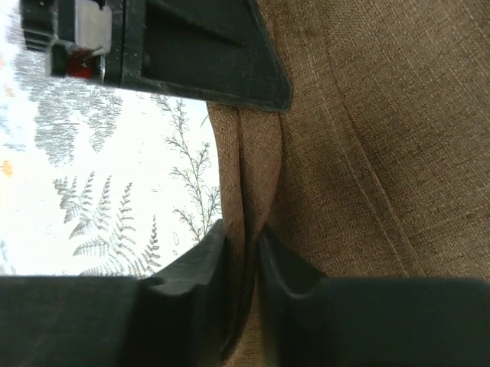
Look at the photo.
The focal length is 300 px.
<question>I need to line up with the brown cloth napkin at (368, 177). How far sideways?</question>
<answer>5.3cm right</answer>
